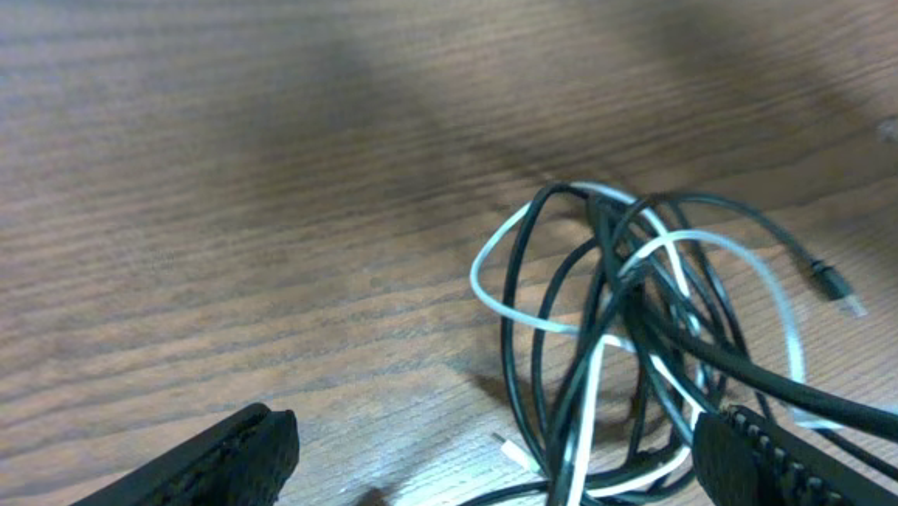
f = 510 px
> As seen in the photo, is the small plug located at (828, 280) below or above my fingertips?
above
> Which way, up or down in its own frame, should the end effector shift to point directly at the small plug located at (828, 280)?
down
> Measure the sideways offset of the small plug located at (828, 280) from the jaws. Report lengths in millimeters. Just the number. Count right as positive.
193
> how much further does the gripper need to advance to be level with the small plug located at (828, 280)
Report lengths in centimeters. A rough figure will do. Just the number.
19
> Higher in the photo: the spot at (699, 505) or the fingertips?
the fingertips
